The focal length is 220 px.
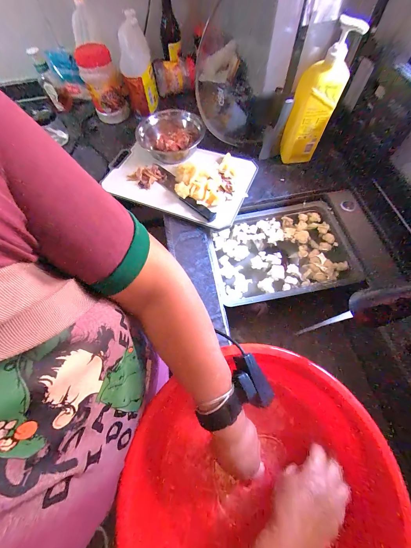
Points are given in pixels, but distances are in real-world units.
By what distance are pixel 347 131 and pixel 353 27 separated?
19.2 cm

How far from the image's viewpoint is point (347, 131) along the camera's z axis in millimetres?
536

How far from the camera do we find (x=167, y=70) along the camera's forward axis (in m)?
0.714

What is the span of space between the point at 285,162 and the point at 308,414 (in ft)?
1.972

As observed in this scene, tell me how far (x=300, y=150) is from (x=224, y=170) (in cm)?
20.3

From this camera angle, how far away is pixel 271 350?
32.9 centimetres

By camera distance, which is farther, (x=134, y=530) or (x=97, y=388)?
(x=134, y=530)

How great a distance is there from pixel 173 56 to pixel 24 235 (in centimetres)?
85.3

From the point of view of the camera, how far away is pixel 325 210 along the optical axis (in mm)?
585

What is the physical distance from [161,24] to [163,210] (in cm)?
56.8

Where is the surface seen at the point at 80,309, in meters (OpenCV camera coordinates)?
(-0.103, 0.029, 0.181)

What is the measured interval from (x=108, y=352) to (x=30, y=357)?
60 millimetres

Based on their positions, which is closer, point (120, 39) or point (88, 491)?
point (88, 491)

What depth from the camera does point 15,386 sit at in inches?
5.27

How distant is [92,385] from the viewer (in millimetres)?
182

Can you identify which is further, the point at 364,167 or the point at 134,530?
the point at 364,167

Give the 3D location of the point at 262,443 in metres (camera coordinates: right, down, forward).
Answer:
(0.092, 0.273, 0.356)

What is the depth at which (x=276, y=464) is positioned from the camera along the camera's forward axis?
0.341 meters

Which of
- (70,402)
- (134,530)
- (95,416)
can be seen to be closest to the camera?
(70,402)

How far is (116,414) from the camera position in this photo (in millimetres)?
226

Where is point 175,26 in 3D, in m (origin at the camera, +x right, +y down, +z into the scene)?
(-0.086, -0.703, 0.628)

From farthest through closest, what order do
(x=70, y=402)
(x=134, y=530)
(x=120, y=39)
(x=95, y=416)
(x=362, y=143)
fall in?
(x=120, y=39)
(x=362, y=143)
(x=134, y=530)
(x=95, y=416)
(x=70, y=402)

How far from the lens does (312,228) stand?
0.588 m
